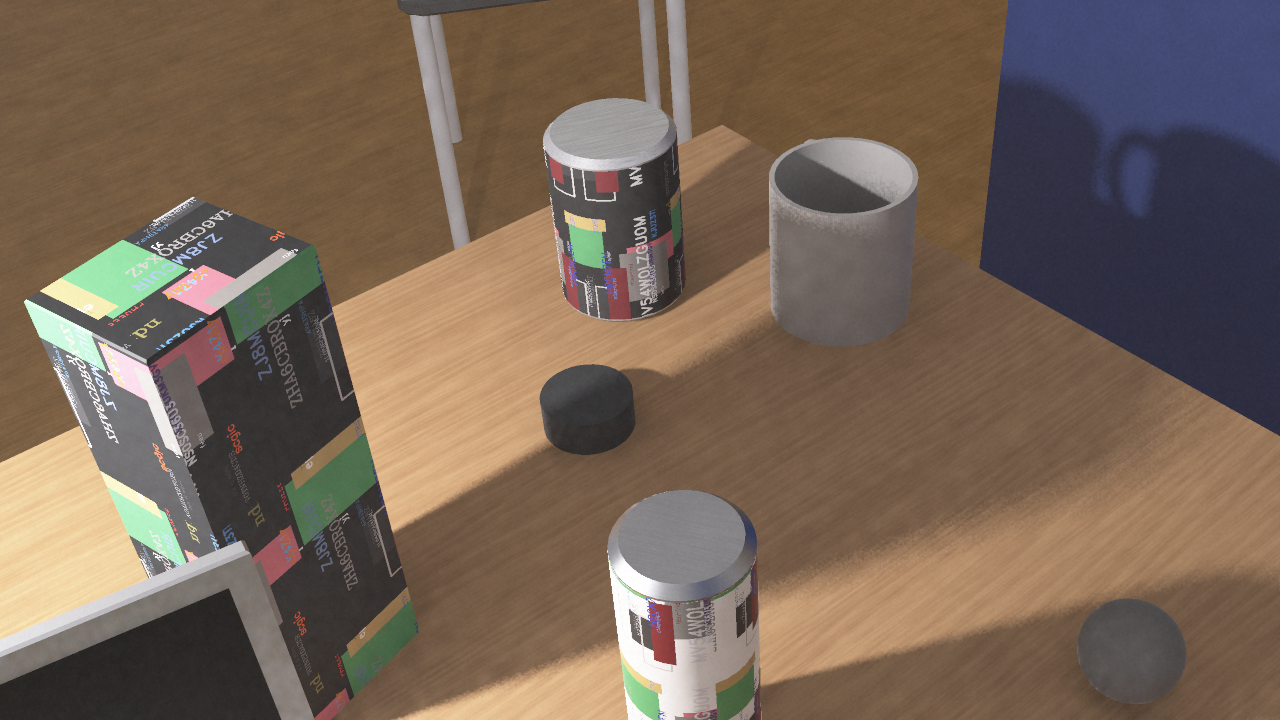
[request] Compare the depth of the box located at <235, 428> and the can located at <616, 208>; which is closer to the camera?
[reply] box
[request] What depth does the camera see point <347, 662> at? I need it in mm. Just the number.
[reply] 589
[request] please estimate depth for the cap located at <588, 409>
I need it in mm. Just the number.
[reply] 707
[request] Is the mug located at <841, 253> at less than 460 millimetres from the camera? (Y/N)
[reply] N.
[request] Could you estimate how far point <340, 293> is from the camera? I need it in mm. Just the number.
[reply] 2213
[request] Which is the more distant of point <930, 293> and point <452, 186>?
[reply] point <452, 186>
